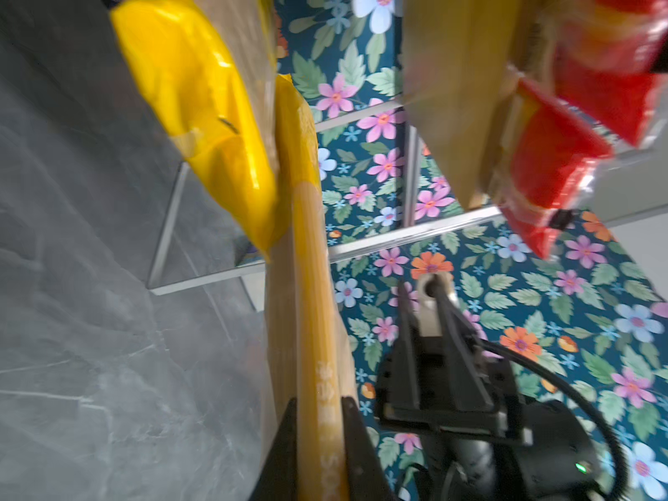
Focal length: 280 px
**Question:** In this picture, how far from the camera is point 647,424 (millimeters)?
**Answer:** Approximately 614 millimeters.

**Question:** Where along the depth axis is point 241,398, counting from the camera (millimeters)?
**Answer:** Approximately 411 millimeters.

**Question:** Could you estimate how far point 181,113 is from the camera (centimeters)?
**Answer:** Approximately 9.2 centimeters.

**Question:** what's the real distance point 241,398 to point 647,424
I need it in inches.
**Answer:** Approximately 33.2 inches.

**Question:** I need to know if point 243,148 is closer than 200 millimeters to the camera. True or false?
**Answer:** True.

